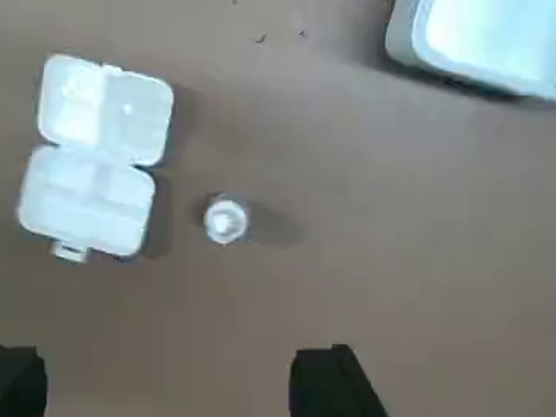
camera to point x=250, y=64 distance pls 48.1cm
Say how far point x=15, y=250 is from the bottle located at x=224, y=217. 20.8cm
What's the distance to point x=500, y=290 from the camera position? 53.1cm
Looking at this photo, what's the depth of the bottle located at x=224, y=217? 46.2cm
